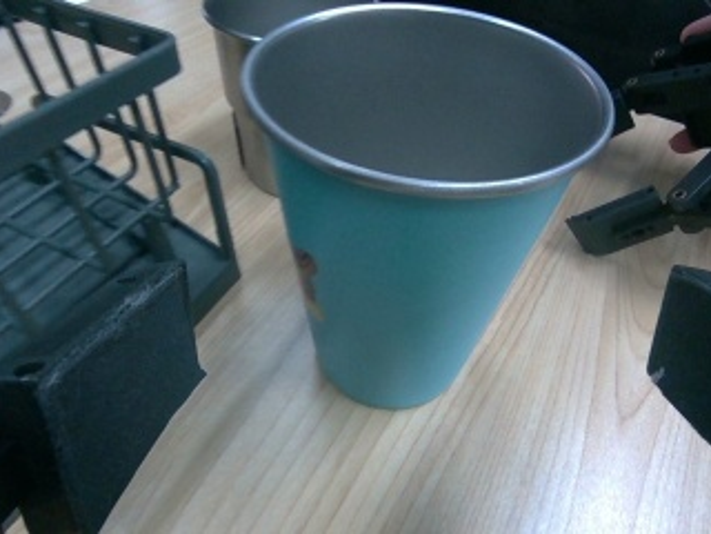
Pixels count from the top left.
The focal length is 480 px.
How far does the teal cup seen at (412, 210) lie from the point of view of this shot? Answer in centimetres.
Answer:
9.1 centimetres.
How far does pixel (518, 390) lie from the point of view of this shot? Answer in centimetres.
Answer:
18.2 centimetres.
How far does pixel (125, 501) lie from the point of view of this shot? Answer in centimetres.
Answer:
15.4 centimetres.
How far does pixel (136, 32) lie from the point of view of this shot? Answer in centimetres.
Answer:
14.4 centimetres.
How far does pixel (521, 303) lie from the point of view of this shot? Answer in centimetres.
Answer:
21.1 centimetres.
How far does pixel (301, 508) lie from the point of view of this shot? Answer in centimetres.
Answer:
15.3 centimetres.
